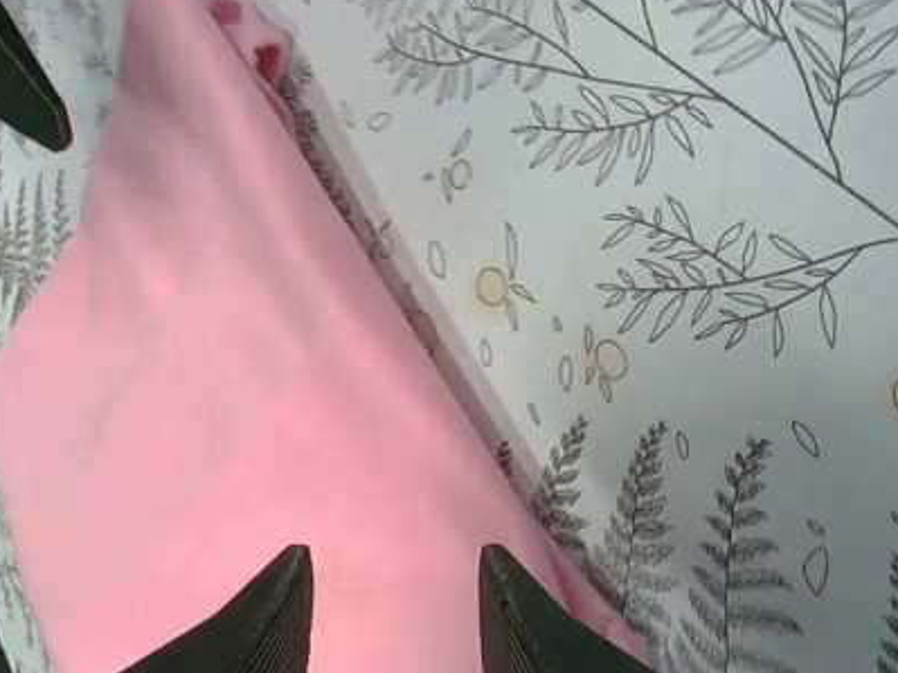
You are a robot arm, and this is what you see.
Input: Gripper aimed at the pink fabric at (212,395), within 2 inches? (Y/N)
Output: N
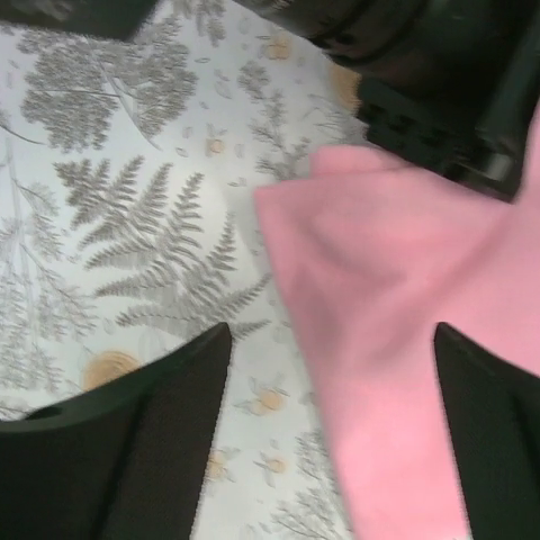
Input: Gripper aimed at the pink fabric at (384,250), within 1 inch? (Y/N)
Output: N
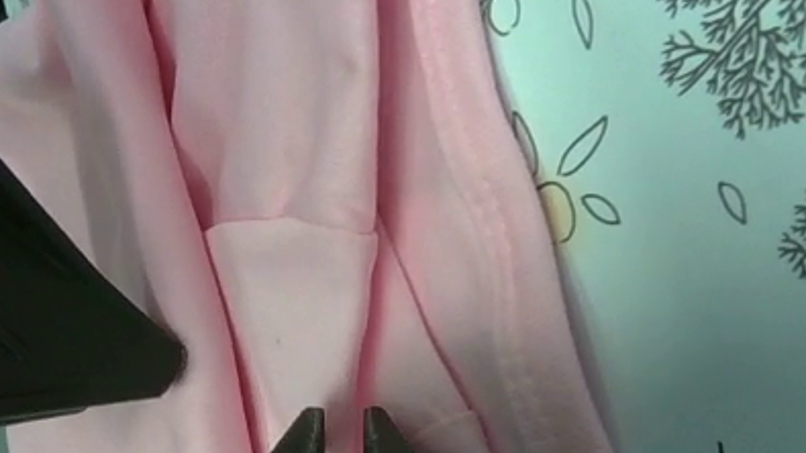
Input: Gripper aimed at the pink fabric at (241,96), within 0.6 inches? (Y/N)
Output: N
